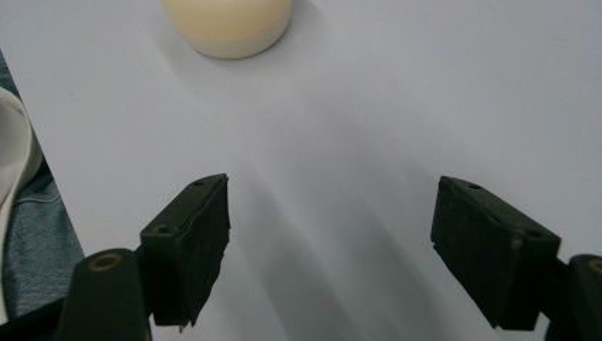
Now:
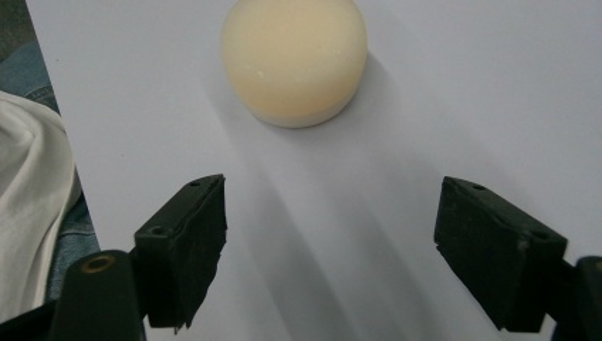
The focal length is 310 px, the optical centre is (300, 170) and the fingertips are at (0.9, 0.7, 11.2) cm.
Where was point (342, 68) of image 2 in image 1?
out of view
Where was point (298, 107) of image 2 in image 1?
[231, 30]
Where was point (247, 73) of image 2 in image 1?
out of view
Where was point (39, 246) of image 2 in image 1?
out of view
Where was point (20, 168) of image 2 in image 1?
out of view
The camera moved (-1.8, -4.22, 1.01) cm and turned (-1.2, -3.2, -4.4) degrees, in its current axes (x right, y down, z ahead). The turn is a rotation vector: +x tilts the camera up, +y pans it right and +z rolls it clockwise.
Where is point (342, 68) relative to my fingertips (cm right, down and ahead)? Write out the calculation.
Match in image 1: out of view, so can't triangulate
Estimated depth ≈ 12.4 cm
Right of the camera = (x - centre x) * depth / focal length = (342 - 300) * 12.4 / 310 = 1.7 cm
Down from the camera = (y - centre y) * depth / focal length = (68 - 170) * 12.4 / 310 = -4.1 cm
Offset = (right, down, depth) - fingertips = (1.7, -4.1, 12.4) - (0.9, 0.7, 11.2) = (0.8, -4.8, 1.2) cm
Would the fingertips close on that exact spot? no
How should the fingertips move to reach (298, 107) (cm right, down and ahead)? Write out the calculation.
Match in image 1: (231, 30)
Lens distortion: small
Without the rotation = (231, 30) rotated by (1.2, 3.2, 4.4) degrees = (260, 19)
Disparity in y = 19 - 107 = -88 px
Pixels from centre = 19 - 170 = -151 px
Depth = (focal length * move down - pixels from centre * move ahead) / disparity = (310 * (-4.22) - (-151) * 1.01) / (-88) = (-1308.2 - (-152.51)) / (-88) = -1155.69 / (-88) = 13.1 cm
Right of the camera = (x - centre x) * depth / focal length = (298 - 300) * 13.1 / 310 = -0.1 cm
Down from the camera = (y - centre y) * depth / focal length = (107 - 170) * 13.1 / 310 = -2.7 cm
Offset = (right, down, depth) - fingertips = (-0.1, -2.7, 13.1) - (0.9, 0.7, 11.2) = (-1.0, -3.4, 1.9) cm
Would the fingertips close on that exact spot? no
